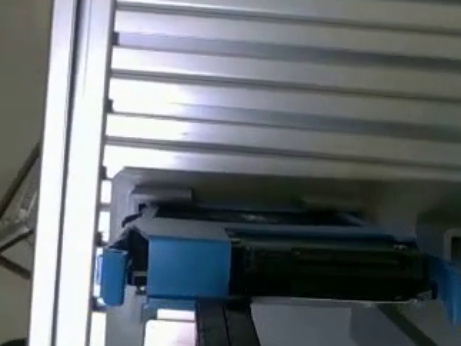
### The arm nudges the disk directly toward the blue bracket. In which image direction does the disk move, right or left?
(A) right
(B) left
B

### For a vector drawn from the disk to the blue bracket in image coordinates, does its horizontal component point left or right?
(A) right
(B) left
B

